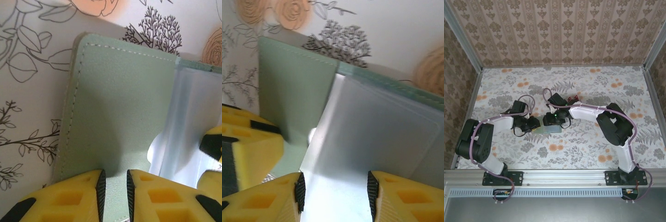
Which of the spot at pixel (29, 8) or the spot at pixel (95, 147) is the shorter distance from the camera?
the spot at pixel (29, 8)
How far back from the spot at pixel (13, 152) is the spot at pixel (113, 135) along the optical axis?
20 millimetres
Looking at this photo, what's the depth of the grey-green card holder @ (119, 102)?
84 millimetres
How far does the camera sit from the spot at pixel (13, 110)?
64 millimetres
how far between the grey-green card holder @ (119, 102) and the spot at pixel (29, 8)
50 millimetres
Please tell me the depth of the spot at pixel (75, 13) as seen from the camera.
66 millimetres
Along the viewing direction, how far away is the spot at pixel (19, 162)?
70 millimetres
